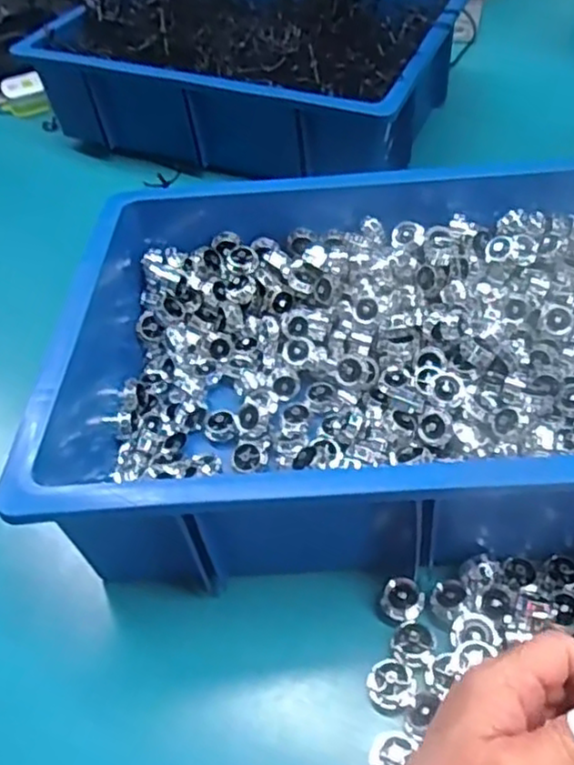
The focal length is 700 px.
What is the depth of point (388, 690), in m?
0.37
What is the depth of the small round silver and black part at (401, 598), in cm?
40.3
